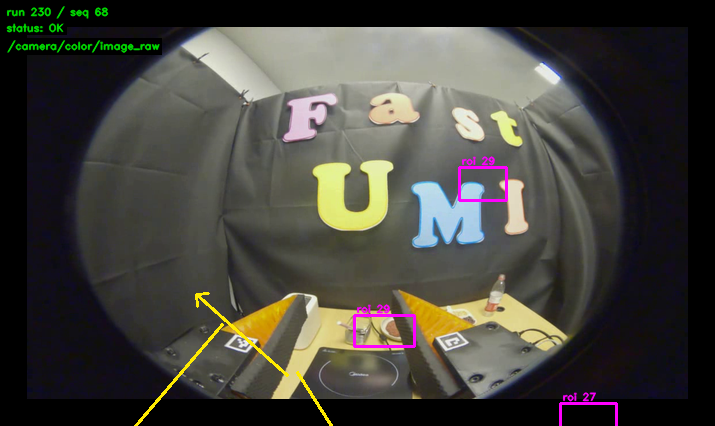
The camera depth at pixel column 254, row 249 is 84 cm.
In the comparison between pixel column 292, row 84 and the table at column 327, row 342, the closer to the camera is the table at column 327, row 342.
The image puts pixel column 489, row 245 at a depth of 75 cm.
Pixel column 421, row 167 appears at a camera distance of 83 cm.
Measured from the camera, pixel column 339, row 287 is 80 cm away.
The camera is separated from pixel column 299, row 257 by 82 cm.
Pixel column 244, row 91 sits 91 cm from the camera.
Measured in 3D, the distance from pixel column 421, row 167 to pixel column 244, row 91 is 142 cm.
